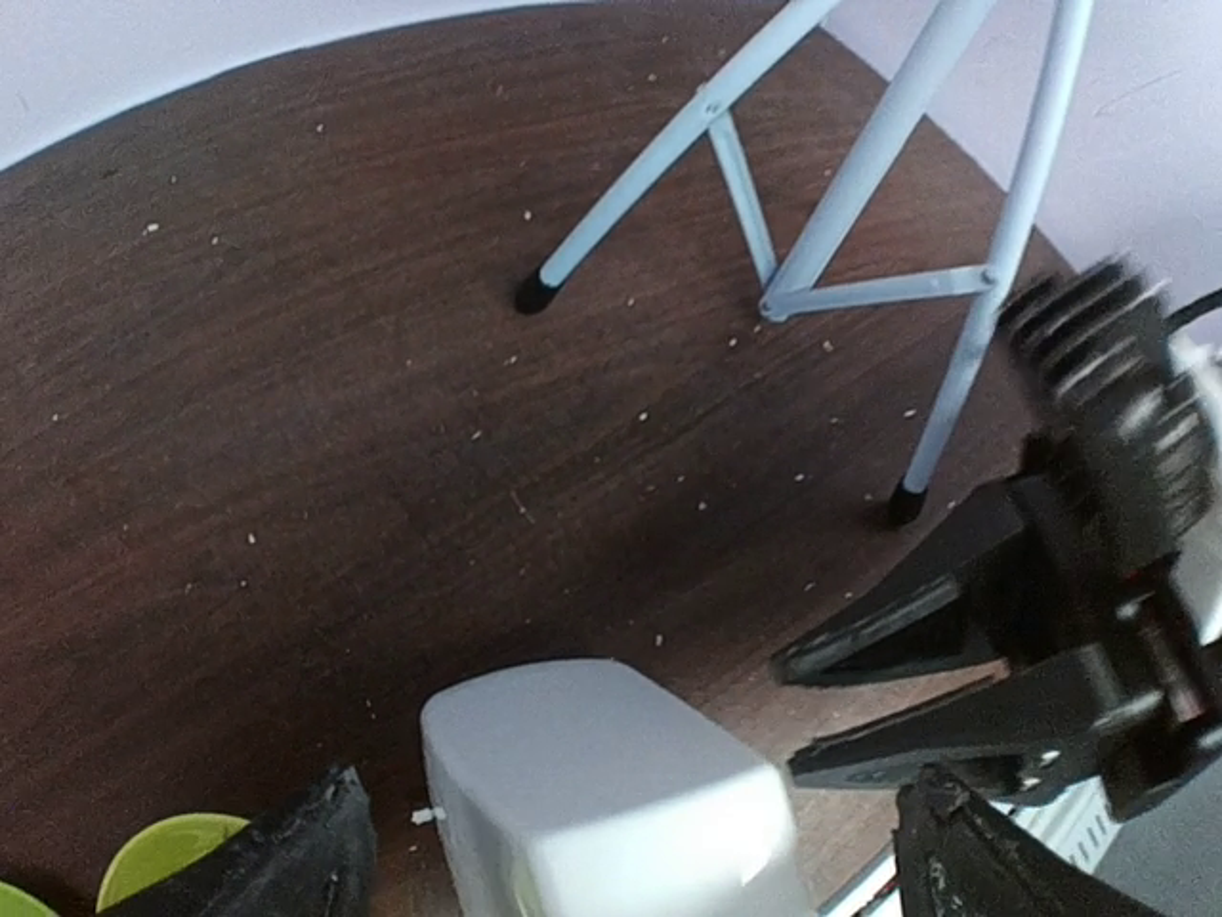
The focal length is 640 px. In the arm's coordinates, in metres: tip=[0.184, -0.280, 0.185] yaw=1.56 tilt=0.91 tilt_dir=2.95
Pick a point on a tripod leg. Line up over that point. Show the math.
Tripod leg: pixel (1037, 170)
Spot straight below the gripper: (534, 787)
Offset right in the picture ≈ 0.153 m
Offset up in the picture ≈ 0.199 m
Picture right, in the arm's axes = (cos(yaw), sin(yaw)) = (cos(1.56), sin(1.56)) = (0.011, 1.000)
Picture up, in the arm's axes = (-sin(yaw), cos(yaw)) = (-1.000, 0.011)
Move = offset right · picture right + offset up · picture up = 0.153 · (0.011, 1.000) + 0.199 · (-1.000, 0.011) = (-0.197, 0.155) m
New position = tip + move = (0.184, -0.280) + (-0.197, 0.155) = (-0.013, -0.125) m
Length of the move = √((-0.197)² + 0.155²) = 0.251 m
Lined up to begin with (within 0.02 m)? 0.251 ≥ 0.02, so no
